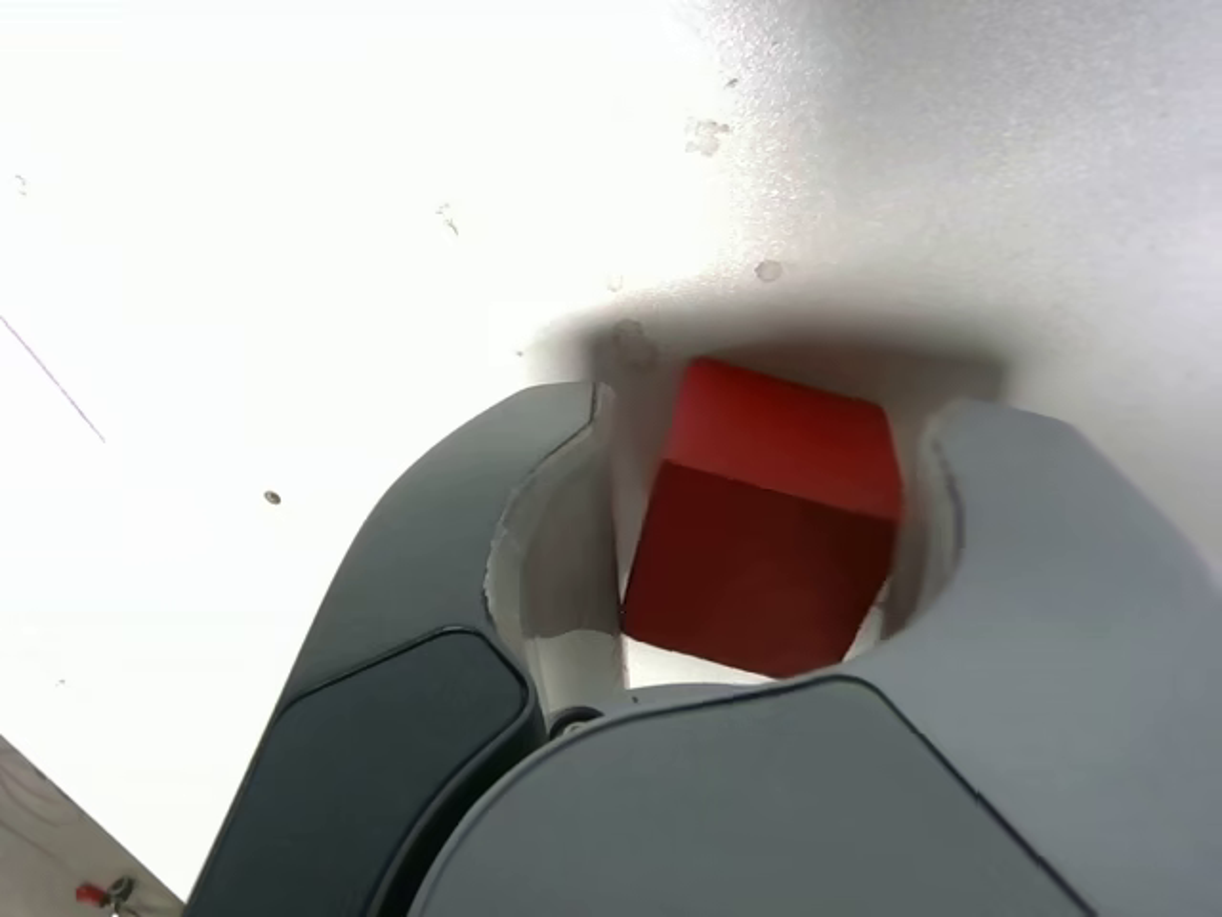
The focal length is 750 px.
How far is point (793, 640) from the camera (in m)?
0.121
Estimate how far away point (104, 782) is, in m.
0.300
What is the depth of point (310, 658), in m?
0.075
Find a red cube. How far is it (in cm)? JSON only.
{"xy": [760, 564], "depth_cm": 11.7}
